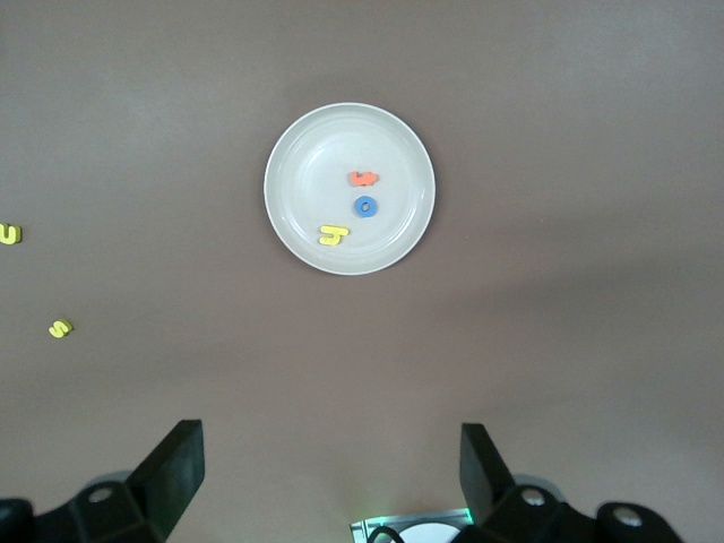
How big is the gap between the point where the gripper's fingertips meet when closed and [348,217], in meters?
0.392

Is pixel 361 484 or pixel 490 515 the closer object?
pixel 490 515

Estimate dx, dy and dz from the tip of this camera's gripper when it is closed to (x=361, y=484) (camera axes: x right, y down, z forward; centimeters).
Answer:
(0.6, 25.5, 48.5)

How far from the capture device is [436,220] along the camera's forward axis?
539mm

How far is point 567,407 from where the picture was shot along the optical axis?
0.608 m

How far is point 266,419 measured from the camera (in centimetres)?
62.1

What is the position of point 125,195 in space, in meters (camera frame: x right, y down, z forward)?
(-0.296, -0.096, 0.536)

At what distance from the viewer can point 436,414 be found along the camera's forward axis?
2.015 ft

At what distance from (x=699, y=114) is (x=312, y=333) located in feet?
1.749

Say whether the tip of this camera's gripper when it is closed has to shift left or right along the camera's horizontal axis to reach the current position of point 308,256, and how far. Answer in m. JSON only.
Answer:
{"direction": "left", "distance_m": 0.059}

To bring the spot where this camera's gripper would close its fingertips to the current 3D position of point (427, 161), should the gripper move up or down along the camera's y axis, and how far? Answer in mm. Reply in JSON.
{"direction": "up", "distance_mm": 188}

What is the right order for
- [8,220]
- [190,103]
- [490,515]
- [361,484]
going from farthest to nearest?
[361,484], [8,220], [190,103], [490,515]

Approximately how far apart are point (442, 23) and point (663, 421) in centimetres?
60.4

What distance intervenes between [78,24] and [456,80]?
1.405 ft

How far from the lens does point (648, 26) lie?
47.8 cm

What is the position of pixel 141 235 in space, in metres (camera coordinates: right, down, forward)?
(-0.282, -0.047, 0.550)

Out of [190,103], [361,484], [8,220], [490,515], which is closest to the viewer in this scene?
[490,515]

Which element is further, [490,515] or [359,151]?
[359,151]

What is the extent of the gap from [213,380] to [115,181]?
0.943ft

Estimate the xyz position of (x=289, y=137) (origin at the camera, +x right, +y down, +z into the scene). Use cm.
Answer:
(-8.6, -15.4, 49.6)

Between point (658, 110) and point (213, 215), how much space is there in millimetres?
542

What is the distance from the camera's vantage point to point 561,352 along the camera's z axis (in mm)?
585

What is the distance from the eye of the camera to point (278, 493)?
65.6 cm

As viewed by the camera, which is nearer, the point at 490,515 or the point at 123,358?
the point at 490,515

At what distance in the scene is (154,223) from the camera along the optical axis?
545 millimetres

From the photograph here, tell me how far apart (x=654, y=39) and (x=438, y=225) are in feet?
1.022

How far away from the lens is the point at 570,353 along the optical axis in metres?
0.585
